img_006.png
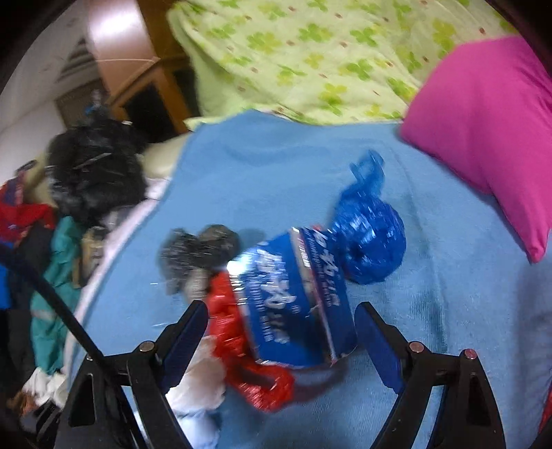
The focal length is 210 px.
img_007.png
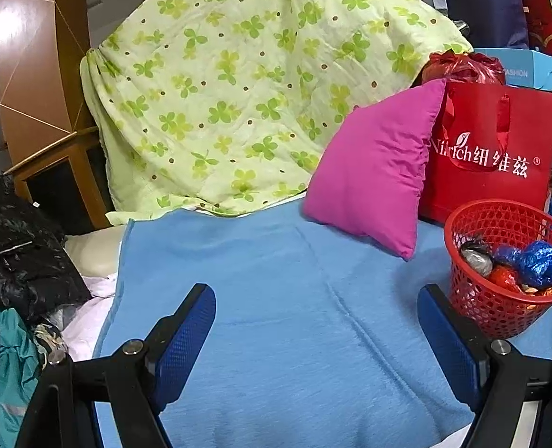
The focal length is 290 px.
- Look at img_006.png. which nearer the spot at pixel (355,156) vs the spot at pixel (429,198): the spot at pixel (429,198)
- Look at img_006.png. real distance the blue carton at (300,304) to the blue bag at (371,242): 2.8 inches
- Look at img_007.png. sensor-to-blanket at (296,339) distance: 18.2 inches
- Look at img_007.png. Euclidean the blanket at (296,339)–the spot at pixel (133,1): 186.8 inches
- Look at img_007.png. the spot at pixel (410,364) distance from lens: 14.1 inches
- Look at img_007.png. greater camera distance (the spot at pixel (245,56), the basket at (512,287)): the spot at pixel (245,56)
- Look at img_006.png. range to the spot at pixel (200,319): 3.9 inches
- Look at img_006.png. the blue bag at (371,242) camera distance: 5.7 inches
